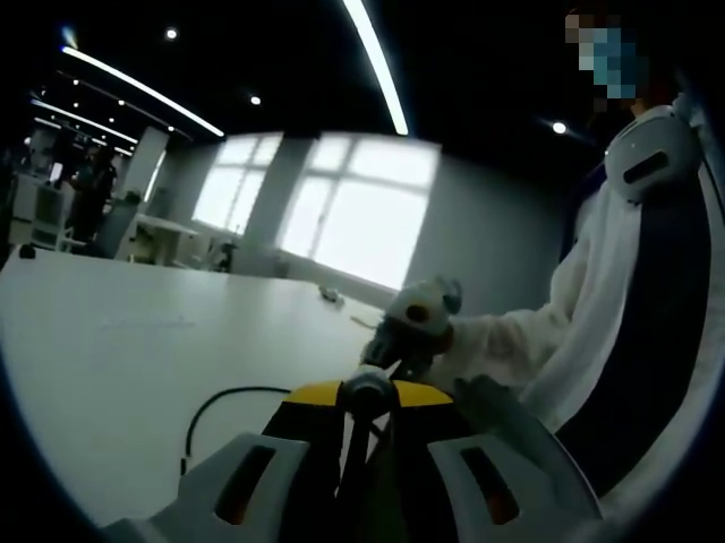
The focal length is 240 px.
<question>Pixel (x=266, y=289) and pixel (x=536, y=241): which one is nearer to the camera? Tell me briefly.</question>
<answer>Pixel (x=266, y=289) is closer to the camera.</answer>
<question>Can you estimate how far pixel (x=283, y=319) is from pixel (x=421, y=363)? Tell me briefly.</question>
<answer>Close to 2.5 ft.</answer>
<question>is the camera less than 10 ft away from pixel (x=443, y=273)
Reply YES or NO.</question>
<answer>YES</answer>
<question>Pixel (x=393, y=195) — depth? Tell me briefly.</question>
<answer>8.3 ft from the camera.</answer>
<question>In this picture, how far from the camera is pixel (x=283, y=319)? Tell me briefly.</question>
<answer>3.0 ft or so.</answer>
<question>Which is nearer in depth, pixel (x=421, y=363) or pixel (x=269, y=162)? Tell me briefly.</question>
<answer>I'd say pixel (x=421, y=363).</answer>
